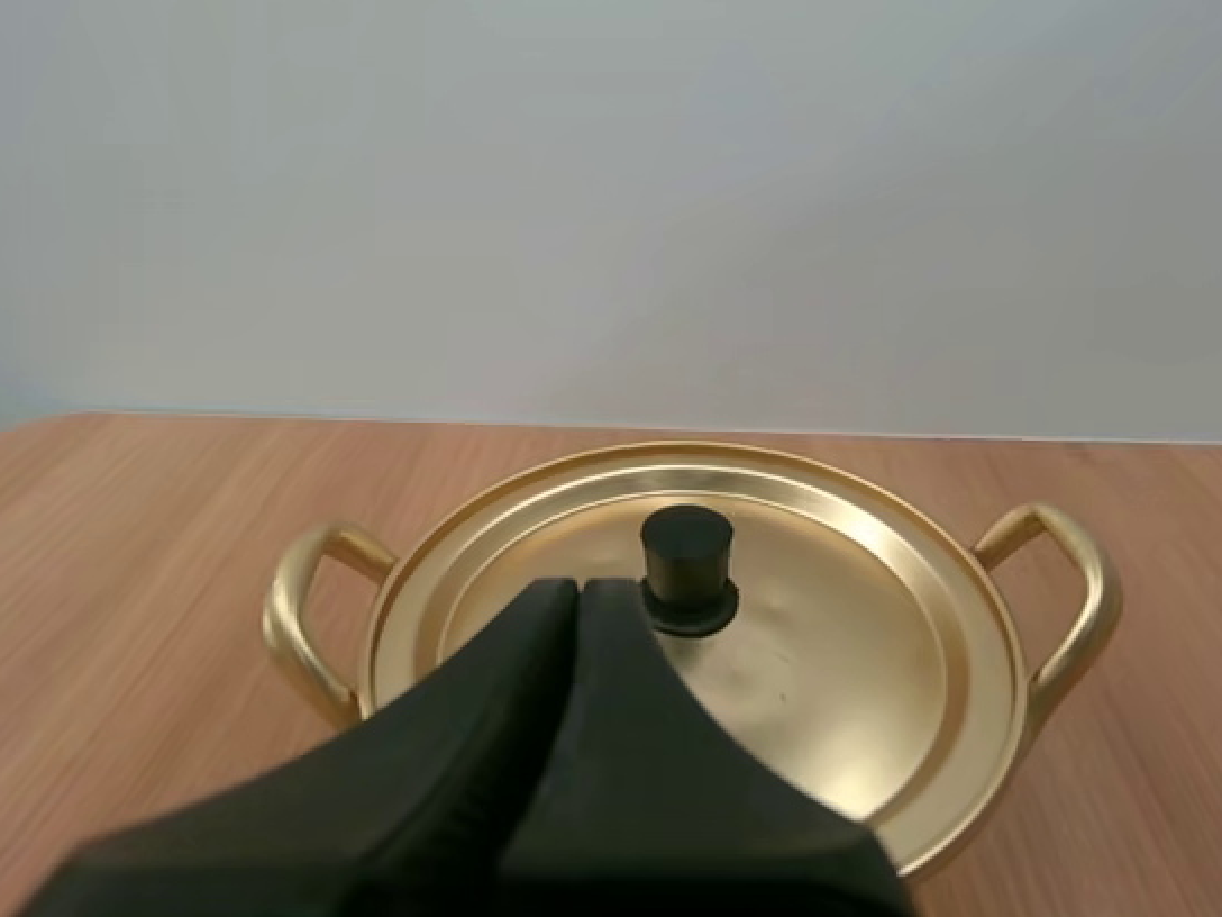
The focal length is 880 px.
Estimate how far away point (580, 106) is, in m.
0.371
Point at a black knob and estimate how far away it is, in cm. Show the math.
Location: (690, 596)
Edge pixels: (687, 506), (692, 636)
Apparent size = √((692 - 687)² + (636 - 506)²) = 130 px
Physical size ≈ 3.2 cm
Depth = focal length · physical size / apparent size = 880 · 3.2 / 130 = 21.7 cm
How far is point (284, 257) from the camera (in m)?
0.408
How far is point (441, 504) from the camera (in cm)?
39.2
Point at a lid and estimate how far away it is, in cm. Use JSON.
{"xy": [865, 664], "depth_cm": 21.7}
